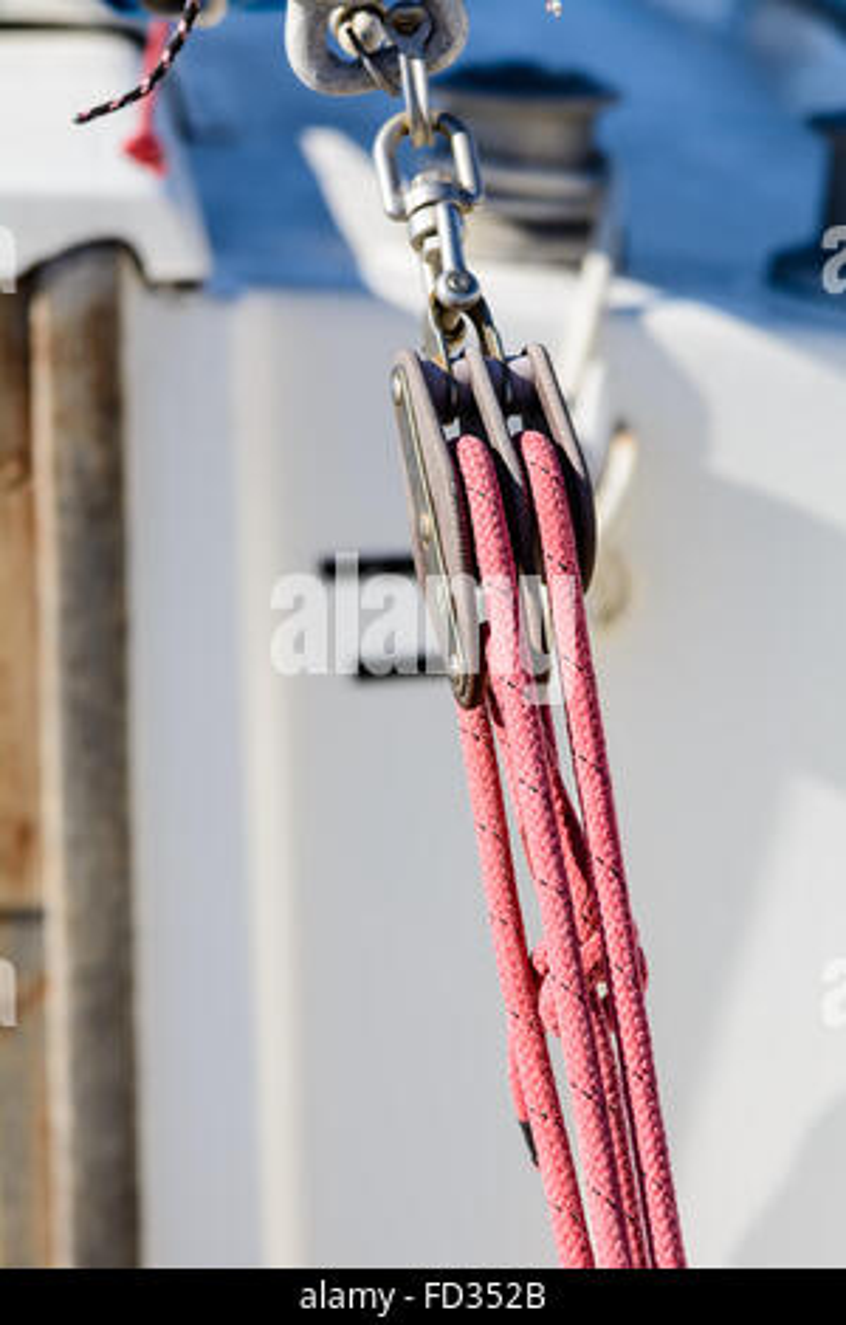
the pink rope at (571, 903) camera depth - 77.9 centimeters
